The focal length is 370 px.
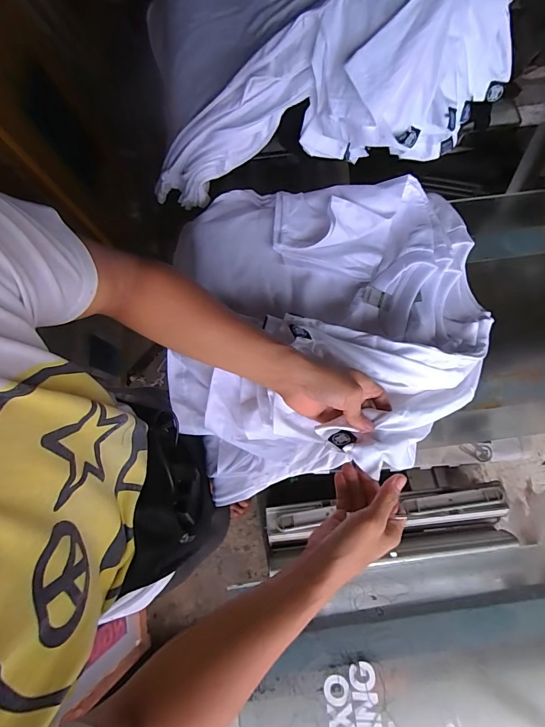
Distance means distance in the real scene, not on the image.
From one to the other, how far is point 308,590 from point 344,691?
0.226m

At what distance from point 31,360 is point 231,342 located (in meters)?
0.202

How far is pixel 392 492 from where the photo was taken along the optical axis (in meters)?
0.398

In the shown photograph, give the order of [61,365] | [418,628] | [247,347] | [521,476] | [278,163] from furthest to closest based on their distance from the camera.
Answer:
[278,163] > [521,476] > [418,628] > [247,347] > [61,365]

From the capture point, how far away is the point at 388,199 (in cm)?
59.4

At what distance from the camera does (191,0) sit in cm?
73.5

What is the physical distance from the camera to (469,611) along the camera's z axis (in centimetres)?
50.8

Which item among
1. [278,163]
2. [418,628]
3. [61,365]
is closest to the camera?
[61,365]

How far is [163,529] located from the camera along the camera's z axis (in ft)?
1.444

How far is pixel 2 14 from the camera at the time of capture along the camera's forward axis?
1054mm

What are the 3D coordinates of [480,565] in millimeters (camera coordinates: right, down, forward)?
(506, 492, 904)

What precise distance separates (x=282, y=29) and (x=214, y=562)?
1.505 meters

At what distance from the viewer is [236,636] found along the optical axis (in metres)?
0.364

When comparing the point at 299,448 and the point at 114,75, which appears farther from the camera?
the point at 114,75

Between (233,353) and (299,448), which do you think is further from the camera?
(299,448)

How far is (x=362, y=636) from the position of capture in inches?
19.51

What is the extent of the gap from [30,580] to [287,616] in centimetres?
23.5

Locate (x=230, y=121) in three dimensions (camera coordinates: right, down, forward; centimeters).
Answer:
(-6.8, -39.6, 60.9)

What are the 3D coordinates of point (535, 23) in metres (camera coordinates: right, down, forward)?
(0.558, -0.720, 0.788)

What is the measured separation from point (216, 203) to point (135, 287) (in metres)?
0.368

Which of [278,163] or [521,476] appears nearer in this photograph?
[521,476]

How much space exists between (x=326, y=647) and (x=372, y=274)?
53.6 cm

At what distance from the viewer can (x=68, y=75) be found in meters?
1.295
